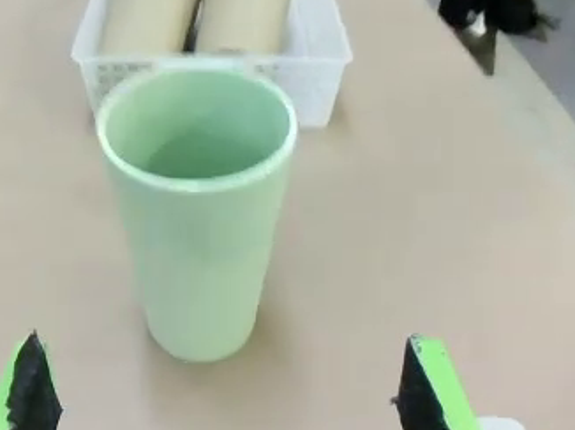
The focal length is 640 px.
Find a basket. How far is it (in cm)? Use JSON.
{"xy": [307, 69], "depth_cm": 46.8}
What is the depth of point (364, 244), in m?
0.428
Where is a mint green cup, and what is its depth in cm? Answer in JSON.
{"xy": [198, 140], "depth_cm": 32.5}
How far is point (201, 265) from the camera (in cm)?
28.4
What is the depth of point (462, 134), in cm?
51.4
